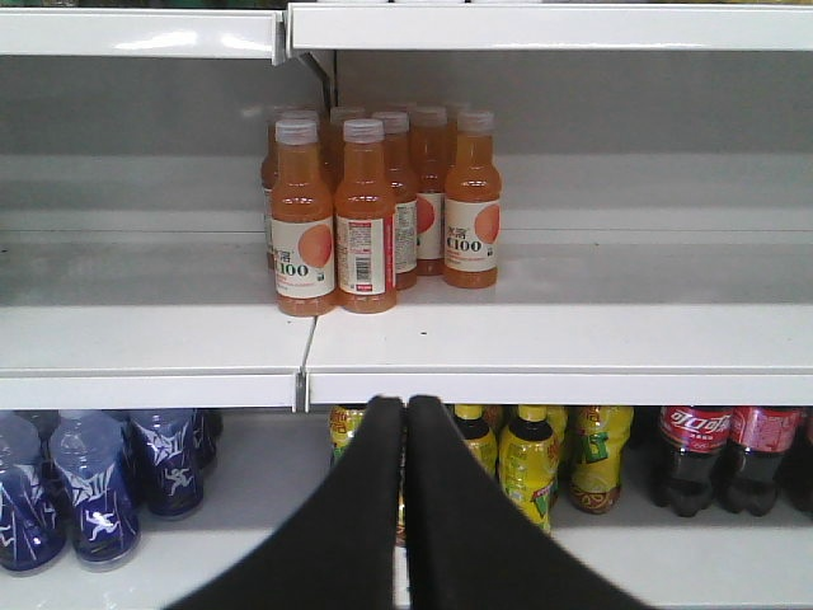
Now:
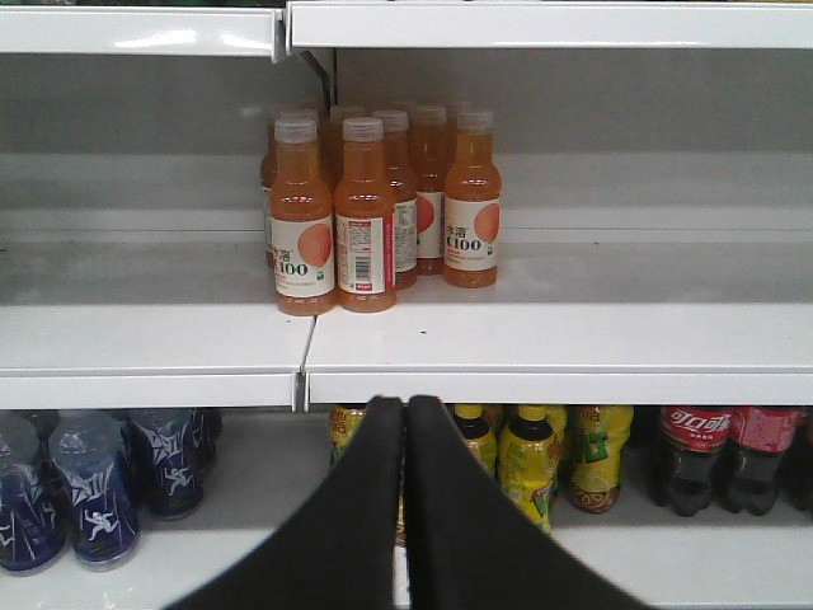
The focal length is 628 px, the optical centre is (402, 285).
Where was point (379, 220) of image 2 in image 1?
[379, 221]
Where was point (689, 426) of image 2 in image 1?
[689, 426]
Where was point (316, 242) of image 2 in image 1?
[317, 243]
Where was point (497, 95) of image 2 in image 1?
[497, 97]
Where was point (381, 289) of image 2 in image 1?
[382, 289]
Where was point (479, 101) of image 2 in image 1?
[479, 102]
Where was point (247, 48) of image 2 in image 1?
[247, 50]
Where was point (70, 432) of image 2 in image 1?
[71, 433]
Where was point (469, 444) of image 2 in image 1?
[469, 444]
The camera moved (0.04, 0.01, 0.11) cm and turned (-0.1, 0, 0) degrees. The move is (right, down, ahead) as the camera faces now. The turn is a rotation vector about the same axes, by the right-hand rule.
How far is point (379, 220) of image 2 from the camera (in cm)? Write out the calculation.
In image 1: (379, 221)
Lens distortion: small
Without the rotation = (379, 221) rotated by (0.1, 0, 0) degrees = (379, 220)
Disparity in x = 379 - 379 = 0 px, too small to triangulate
Depth: about 63.6 cm
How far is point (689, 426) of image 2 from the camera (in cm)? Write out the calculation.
In image 1: (689, 426)
Lens distortion: small
Without the rotation = (689, 426) rotated by (0.1, 0, 0) degrees = (689, 425)
Disparity in y = 425 - 426 = -1 px, too small to triangulate
Depth: about 76.2 cm
